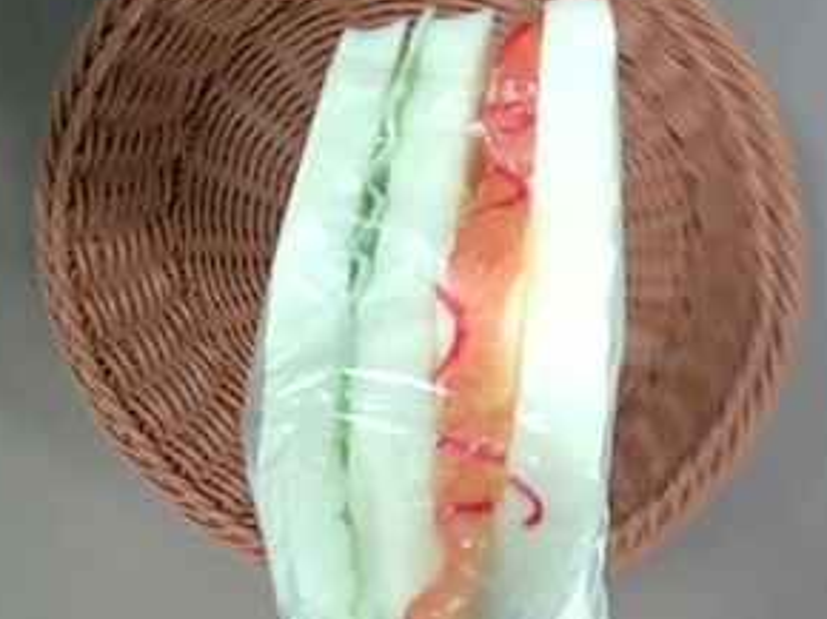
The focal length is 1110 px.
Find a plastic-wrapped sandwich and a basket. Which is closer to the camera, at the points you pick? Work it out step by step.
Plastic-wrapped sandwich: at (446, 300), depth ≈ 14.2 cm
Basket: at (186, 95), depth ≈ 44.2 cm
Depths: 14.2 < 44.2
Answer: plastic-wrapped sandwich
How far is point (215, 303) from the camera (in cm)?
47.2
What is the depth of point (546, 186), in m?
0.152
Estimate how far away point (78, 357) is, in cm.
43.8
